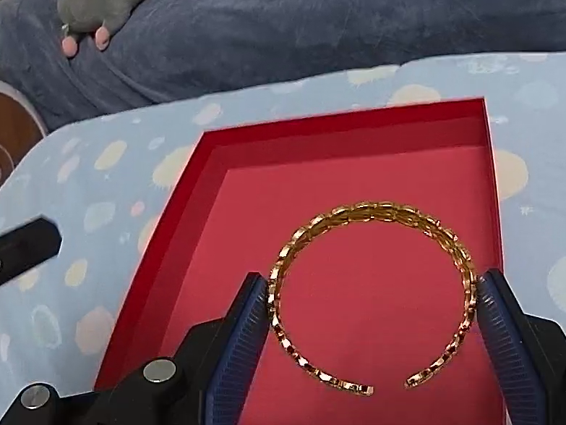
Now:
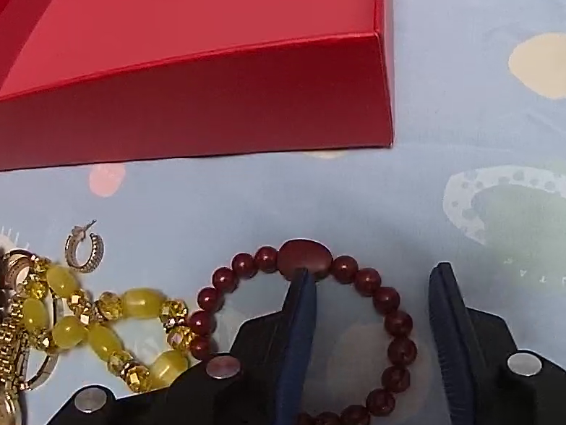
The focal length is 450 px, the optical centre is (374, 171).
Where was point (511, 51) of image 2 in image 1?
out of view
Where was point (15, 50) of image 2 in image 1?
[169, 308]
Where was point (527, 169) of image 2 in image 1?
out of view
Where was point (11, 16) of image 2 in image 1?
[162, 280]
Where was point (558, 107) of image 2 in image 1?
out of view
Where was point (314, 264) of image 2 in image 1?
out of view
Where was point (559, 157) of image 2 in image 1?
out of view
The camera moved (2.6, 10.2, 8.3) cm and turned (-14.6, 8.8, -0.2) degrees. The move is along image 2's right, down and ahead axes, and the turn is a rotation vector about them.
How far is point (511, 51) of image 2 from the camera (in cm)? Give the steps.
In image 1: out of view, so can't triangulate
Estimated depth ~ 16.5 cm
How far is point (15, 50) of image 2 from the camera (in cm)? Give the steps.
In image 1: (169, 308)
Lens distortion: too large to triangulate
Estimated depth ~ 20.8 cm
